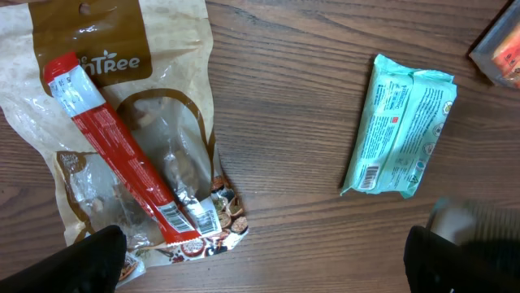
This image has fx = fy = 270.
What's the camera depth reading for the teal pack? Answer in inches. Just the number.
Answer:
8.5
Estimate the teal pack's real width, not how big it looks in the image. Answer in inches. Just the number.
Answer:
2.8
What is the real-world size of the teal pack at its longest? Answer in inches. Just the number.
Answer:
4.5
